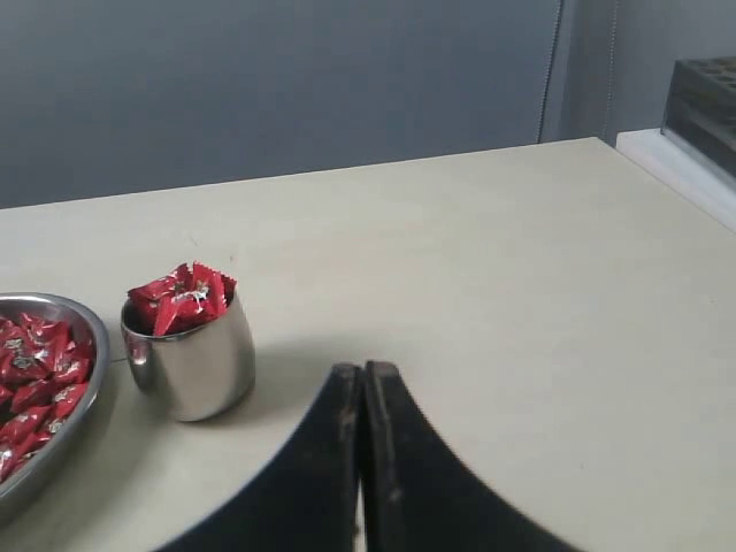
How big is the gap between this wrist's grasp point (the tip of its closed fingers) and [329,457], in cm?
4.1

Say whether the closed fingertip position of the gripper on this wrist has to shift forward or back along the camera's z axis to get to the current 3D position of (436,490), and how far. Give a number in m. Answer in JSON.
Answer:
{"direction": "back", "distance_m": 0.049}

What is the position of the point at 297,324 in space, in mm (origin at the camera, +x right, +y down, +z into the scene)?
(-53, 56, 434)

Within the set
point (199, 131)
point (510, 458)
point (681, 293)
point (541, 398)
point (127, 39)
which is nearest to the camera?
point (510, 458)

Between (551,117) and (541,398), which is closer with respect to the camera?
(541,398)

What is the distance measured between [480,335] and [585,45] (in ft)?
2.13

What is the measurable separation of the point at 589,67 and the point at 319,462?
937 mm

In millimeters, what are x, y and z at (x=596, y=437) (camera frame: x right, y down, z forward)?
(132, 106, 328)

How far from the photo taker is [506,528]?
63 mm

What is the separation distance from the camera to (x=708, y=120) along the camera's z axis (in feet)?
1.90

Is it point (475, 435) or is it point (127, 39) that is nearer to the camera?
point (475, 435)

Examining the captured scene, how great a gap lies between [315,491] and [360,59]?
0.84 m

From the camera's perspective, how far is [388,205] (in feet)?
1.93

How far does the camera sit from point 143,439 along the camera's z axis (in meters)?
0.35

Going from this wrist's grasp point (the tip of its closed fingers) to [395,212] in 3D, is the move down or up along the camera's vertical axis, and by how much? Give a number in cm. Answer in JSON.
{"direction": "up", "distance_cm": 7.3}

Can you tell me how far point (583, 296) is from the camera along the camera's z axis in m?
0.44

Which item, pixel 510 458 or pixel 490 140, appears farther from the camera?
pixel 490 140

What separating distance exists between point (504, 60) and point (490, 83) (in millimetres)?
38

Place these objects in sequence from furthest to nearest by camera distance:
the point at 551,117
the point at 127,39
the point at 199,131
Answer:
1. the point at 551,117
2. the point at 199,131
3. the point at 127,39

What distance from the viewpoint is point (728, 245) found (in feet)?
1.57

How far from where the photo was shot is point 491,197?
23.04 inches

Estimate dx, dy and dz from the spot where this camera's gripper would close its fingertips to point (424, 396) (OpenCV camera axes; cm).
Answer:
(3.8, 6.0, 24.3)

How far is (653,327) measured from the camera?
403mm

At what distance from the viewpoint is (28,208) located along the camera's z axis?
2.128 ft

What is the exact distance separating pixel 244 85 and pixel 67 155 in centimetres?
28.7

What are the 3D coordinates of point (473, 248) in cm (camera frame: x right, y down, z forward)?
(9.5, -0.3, 50.5)

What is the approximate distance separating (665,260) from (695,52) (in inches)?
14.91
